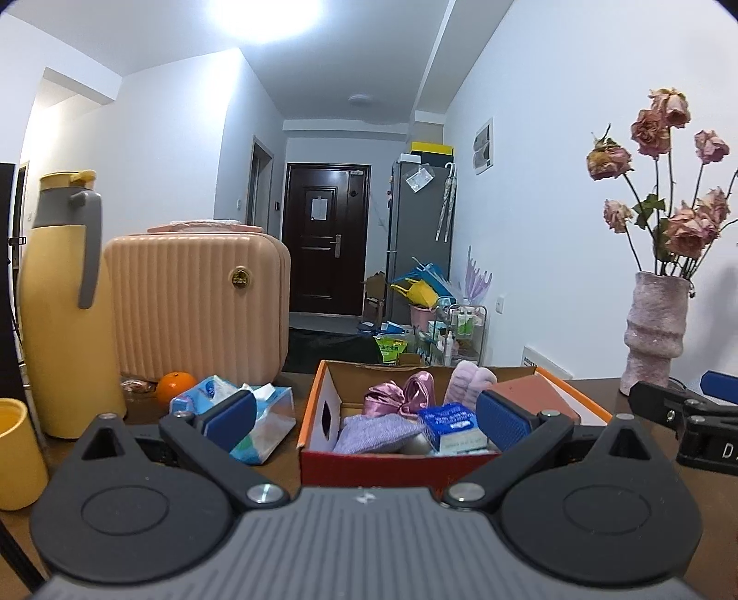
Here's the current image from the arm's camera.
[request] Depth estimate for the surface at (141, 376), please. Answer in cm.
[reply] 44.9 cm
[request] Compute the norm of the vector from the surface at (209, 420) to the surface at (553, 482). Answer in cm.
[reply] 10.2 cm
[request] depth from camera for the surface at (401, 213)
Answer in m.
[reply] 2.954 m
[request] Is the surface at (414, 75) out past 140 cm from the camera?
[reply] Yes
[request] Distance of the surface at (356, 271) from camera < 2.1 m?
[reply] No
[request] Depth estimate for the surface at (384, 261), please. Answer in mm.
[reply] 4767 mm
